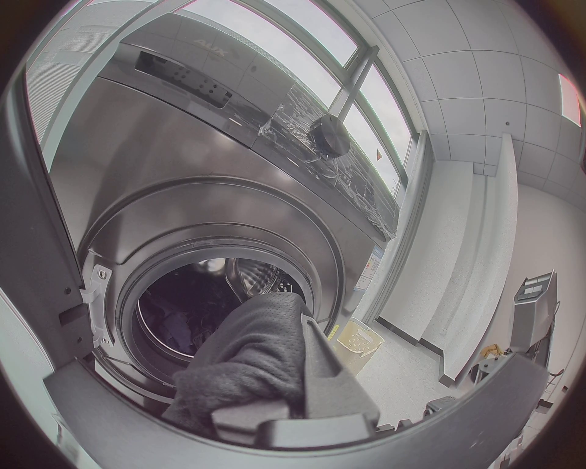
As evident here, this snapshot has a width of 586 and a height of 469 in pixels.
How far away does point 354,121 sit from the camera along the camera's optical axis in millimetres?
1182

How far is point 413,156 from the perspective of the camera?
1887 millimetres

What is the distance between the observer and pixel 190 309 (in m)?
0.336

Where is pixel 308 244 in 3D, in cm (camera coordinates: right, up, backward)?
(2.3, -1.6, -23.5)

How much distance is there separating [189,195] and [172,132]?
0.065 m

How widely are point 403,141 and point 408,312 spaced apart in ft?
7.955

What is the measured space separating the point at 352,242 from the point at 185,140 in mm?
283

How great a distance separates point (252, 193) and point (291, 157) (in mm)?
61

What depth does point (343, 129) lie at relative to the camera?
19.2cm

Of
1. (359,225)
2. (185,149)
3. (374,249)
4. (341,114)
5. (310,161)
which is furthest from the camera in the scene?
(341,114)

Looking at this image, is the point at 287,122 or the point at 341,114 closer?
the point at 287,122

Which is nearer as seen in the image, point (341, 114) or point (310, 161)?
point (310, 161)

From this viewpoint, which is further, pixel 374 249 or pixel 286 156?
pixel 374 249

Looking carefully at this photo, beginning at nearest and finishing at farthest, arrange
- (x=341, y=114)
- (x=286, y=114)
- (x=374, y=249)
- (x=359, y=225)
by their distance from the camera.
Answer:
1. (x=286, y=114)
2. (x=359, y=225)
3. (x=374, y=249)
4. (x=341, y=114)

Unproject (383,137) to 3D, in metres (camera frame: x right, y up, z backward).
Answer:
(0.980, 1.047, -1.428)

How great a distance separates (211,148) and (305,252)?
7.16 inches

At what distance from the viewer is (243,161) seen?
0.504 feet

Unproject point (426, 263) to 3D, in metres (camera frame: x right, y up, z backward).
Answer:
(1.865, -0.414, -1.796)

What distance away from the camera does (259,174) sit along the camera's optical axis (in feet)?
0.547

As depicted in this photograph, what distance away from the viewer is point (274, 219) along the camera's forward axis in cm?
19.7

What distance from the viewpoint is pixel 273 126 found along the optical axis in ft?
0.494

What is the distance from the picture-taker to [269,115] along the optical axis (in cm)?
14.3

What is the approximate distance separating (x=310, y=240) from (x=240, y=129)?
0.169 meters
